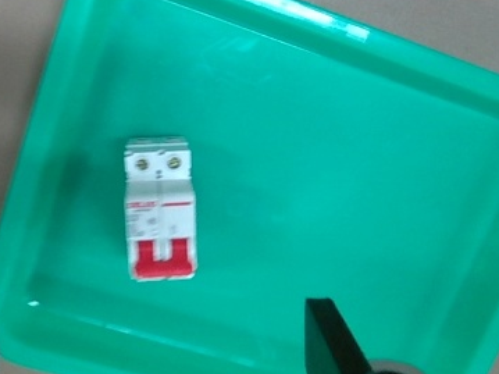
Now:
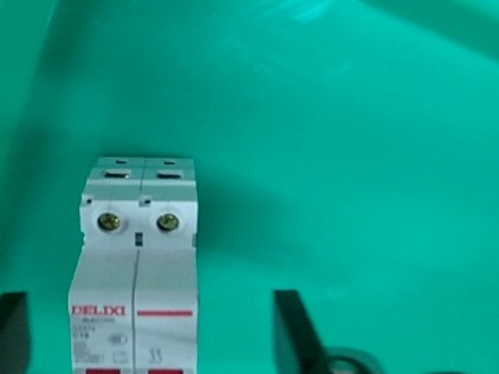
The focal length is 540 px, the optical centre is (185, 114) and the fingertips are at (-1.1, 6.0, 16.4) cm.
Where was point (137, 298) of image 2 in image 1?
[161, 197]
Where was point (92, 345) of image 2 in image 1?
[138, 226]
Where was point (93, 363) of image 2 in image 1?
[140, 236]
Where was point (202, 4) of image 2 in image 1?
[184, 45]
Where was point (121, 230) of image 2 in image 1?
[149, 169]
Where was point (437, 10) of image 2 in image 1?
[316, 42]
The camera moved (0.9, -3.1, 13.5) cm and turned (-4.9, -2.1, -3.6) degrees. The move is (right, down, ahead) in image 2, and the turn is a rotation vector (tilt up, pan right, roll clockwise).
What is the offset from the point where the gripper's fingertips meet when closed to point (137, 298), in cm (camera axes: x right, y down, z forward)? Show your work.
Same point in image 1: (161, 197)
Lens distortion: small
With the camera's turn undone = (161, 197) rotated by (4.9, 2.1, 3.6) degrees = (177, 149)
Disparity in y = 149 - 298 = -149 px
Pixels from centre = 149 - 114 = 35 px
Depth = (focal length · move down - pixels from centre · move ahead) / disparity = (540 · (-3.1) - 35 · 13.5) / (-149) = (-1674 - 472.5) / (-149) = -2146.5 / (-149) = 14.4 cm
Right of the camera = (x - centre x) · depth / focal length = (137 - 185) · 14.4 / 540 = -1.3 cm
Down from the camera = (y - centre y) · depth / focal length = (298 - 114) · 14.4 / 540 = 4.9 cm
Offset = (right, down, depth) - fingertips = (-1.3, 4.9, 14.4) - (-1.1, 6.0, 16.4) = (-0.2, -1.1, -2.0) cm
Between the fingers? maybe
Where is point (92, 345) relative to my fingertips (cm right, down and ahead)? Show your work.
Same point in image 1: (138, 226)
Lens distortion: small
With the camera's turn undone = (138, 226) rotated by (4.9, 2.1, 3.6) degrees = (153, 176)
Disparity in y = 176 - 345 = -169 px
Pixels from centre = 176 - 114 = 62 px
Depth = (focal length · move down - pixels from centre · move ahead) / disparity = (540 · (-3.1) - 62 · 13.5) / (-169) = (-1674 - 837) / (-169) = -2511 / (-169) = 14.9 cm
Right of the camera = (x - centre x) · depth / focal length = (92 - 185) · 14.9 / 540 = -2.6 cm
Down from the camera = (y - centre y) · depth / focal length = (345 - 114) · 14.9 / 540 = 6.4 cm
Offset = (right, down, depth) - fingertips = (-2.6, 6.4, 14.9) - (-1.1, 6.0, 16.4) = (-1.5, 0.4, -1.5) cm
Between the fingers? yes
